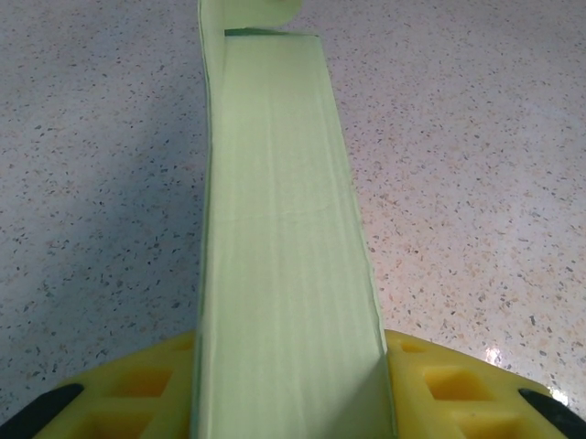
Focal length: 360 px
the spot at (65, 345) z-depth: 17.7 cm.
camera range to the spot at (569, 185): 25.7 cm.
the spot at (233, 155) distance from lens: 10.2 cm.
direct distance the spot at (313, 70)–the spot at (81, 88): 24.5 cm.
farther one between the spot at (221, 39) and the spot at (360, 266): The spot at (221, 39).
